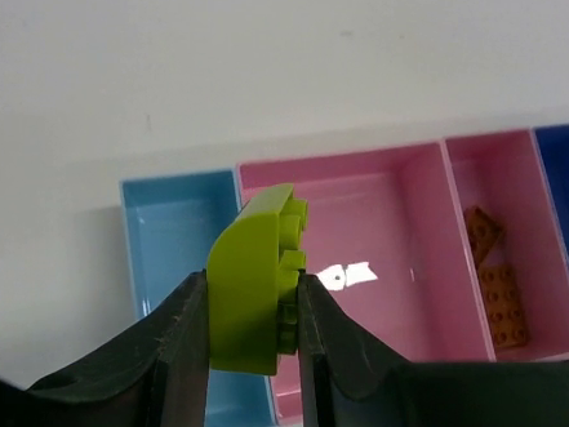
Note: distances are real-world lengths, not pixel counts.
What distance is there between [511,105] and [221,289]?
1.368 ft

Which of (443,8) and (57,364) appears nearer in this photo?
(57,364)

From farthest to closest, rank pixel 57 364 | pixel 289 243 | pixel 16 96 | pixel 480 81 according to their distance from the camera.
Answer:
pixel 480 81
pixel 16 96
pixel 57 364
pixel 289 243

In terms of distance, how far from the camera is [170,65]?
1.359 ft

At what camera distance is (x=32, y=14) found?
1.321 ft

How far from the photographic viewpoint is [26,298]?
1.165 feet

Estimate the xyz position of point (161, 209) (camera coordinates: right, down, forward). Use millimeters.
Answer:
(-93, -3, 382)

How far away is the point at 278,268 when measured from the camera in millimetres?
134

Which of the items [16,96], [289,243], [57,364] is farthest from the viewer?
[16,96]

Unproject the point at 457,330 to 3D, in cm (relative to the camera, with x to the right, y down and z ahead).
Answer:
(12.6, 8.5, 36.7)

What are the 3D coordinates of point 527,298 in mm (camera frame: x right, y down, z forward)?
(193, 68, 402)

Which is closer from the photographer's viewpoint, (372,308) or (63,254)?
(63,254)

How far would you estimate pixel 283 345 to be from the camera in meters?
0.137

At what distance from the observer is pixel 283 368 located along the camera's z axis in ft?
1.230

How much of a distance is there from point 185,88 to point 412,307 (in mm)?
255

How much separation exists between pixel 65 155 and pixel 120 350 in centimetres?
33.4

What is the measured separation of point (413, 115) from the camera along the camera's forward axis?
44.4 cm

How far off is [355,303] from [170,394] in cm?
32.2

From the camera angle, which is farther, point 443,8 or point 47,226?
point 443,8

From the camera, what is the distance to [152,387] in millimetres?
75

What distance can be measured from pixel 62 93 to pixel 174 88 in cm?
8.7

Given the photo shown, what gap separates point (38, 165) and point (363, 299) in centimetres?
26.9

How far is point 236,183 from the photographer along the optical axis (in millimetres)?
327
